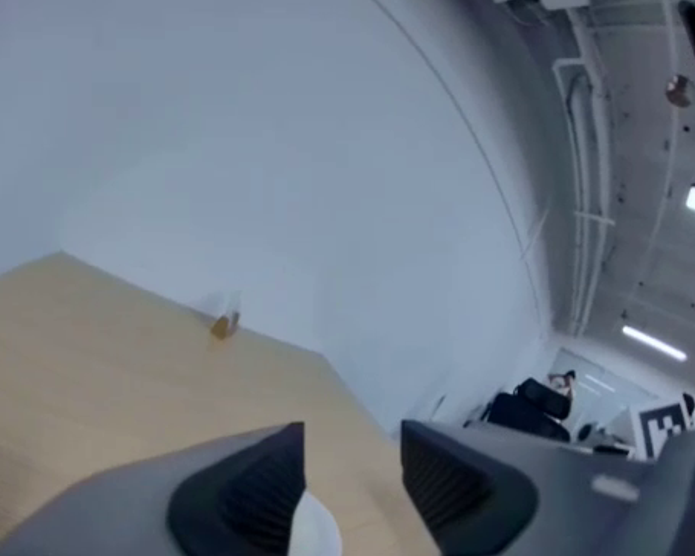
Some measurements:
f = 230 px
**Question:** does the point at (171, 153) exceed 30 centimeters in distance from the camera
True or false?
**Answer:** True.

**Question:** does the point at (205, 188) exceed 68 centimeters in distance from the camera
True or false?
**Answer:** False.

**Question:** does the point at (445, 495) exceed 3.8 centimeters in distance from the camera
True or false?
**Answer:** True.

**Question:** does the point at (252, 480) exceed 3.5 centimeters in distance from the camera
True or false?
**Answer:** True.

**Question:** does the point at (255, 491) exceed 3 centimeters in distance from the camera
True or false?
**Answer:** True.

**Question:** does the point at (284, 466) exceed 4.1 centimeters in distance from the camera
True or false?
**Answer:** True.

